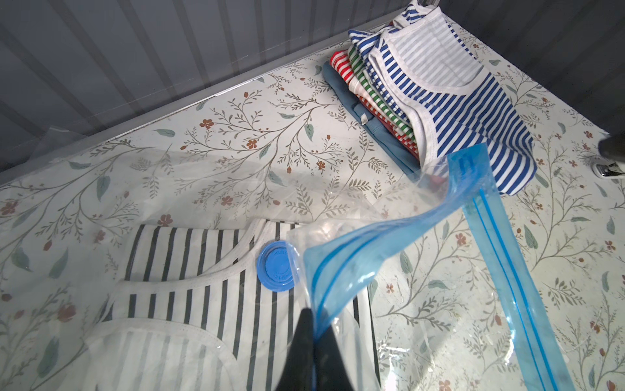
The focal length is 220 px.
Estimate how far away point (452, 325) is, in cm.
25.2
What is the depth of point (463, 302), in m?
0.264
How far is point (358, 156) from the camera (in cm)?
33.4
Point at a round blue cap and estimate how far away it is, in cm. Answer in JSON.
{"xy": [272, 265], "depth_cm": 24.1}
